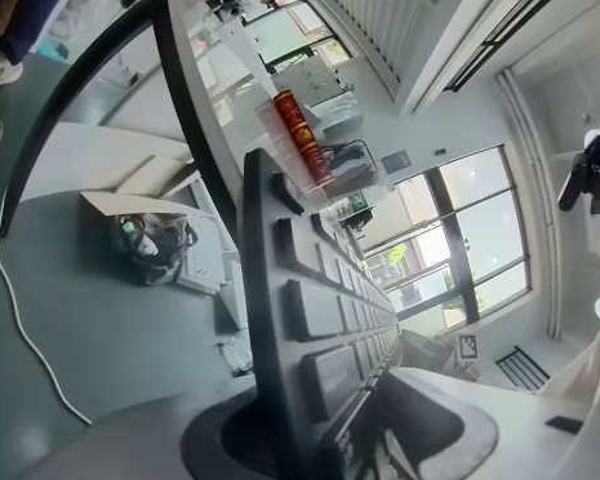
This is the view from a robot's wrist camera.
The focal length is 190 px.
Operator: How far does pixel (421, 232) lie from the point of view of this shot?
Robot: 3.18 metres
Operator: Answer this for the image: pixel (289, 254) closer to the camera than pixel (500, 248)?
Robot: yes
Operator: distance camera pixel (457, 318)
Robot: 3.08 metres
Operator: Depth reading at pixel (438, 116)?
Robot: 2.69 metres
